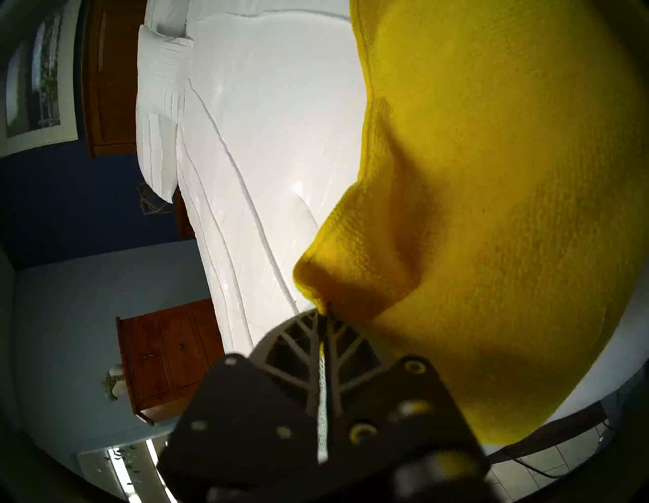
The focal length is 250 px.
### Along the viewing direction, how far away is point column 125, row 271 in cm?
214.0 cm.

### I'd like the distance from the camera to point column 157, row 121. [cm]
101.9 cm.

### I need the actual distance from point column 202, row 223 to the cloth at column 492, row 211, not the on-screen one. [cm]
86.9 cm.

### point column 264, row 153 further than 40 cm from cam
(yes/no)
No.

### Point column 202, row 223 or the cloth at column 492, row 211, farther from camera?
Point column 202, row 223.

### Can you estimate how far point column 295, row 333 is from point column 388, row 309 in cm?
4.7 cm.

### Of point column 183, row 48 and point column 295, row 333, which is a longer way from the camera?
Point column 183, row 48.

